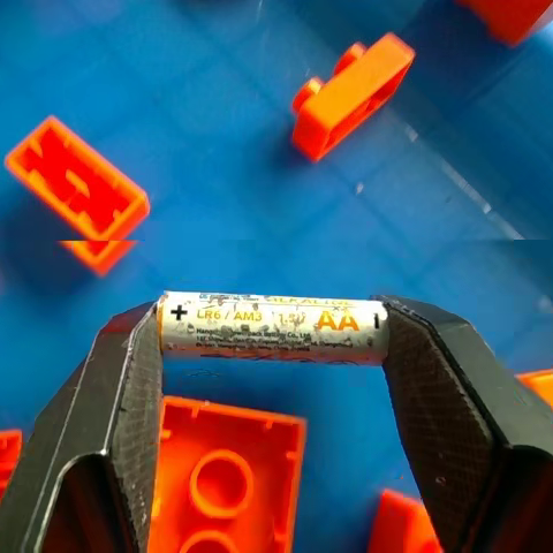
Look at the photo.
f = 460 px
Planning a pinch grasp: is the silver-grey AA battery narrower than the 0.025 m finger gap?
Answer: Yes.
length the silver-grey AA battery please
Answer: around 0.047 m
Can you tell how far the silver-grey AA battery is from the camera?
Answer: Looks like 0.094 m.
